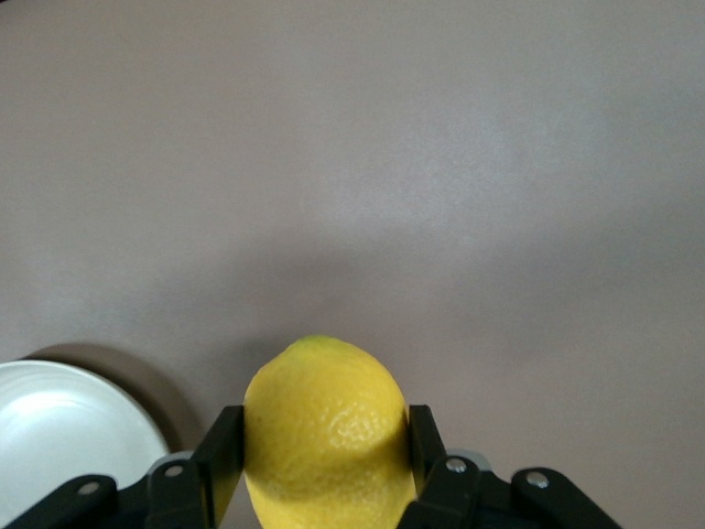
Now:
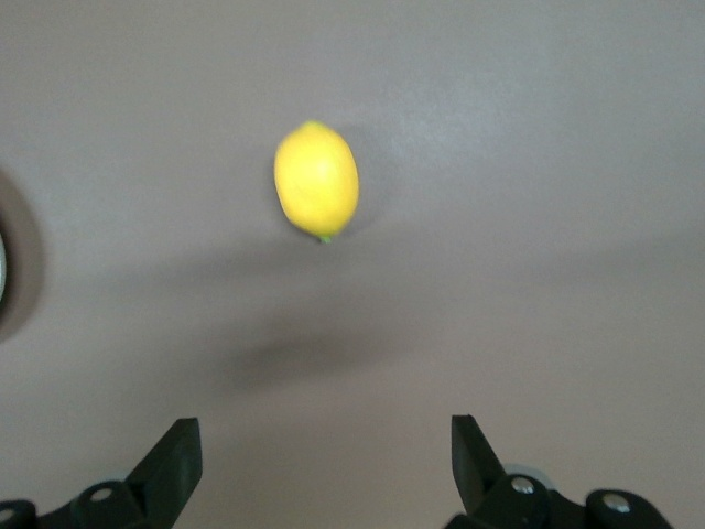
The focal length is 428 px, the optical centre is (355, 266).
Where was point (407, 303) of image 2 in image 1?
[653, 462]
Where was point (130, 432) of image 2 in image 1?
out of view
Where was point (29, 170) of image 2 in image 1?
[199, 364]
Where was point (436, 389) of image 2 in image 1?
out of view
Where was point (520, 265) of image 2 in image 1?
out of view
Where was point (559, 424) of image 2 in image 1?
out of view
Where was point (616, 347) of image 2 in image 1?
out of view
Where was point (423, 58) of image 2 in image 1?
[644, 183]
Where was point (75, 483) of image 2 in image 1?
out of view
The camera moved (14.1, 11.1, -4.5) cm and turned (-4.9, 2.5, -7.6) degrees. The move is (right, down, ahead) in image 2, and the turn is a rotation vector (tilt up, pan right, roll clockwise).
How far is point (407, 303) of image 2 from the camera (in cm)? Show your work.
In image 1: (653, 462)
Lens distortion: small
Corrected for the turn = (653, 462) rotated by (4.9, -2.5, 7.6) degrees = (592, 448)
Disparity in x = 592 − 407 = 185 px
Pixels from centre = 592 − 355 = 237 px
Depth = (focal length × move right − pixels from centre × move ahead) ÷ disparity = (428 × 14.1 − 237 × (-4.5)) ÷ 185 = (6034.8 − (-1066.5)) ÷ 185 = 7101.3 ÷ 185 = 38.4 cm
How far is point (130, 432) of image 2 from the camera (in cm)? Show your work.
In image 1: out of view, so can't triangulate
Depth ≈ 39.9 cm
